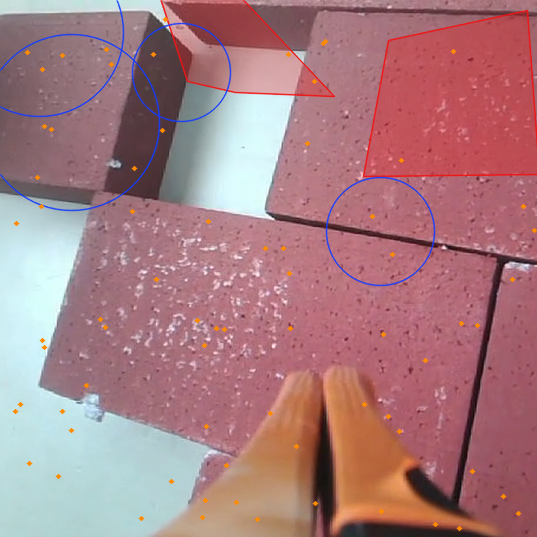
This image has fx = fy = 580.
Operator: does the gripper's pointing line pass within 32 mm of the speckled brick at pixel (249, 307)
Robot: no
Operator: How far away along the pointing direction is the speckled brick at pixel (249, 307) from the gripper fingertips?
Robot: 175 mm
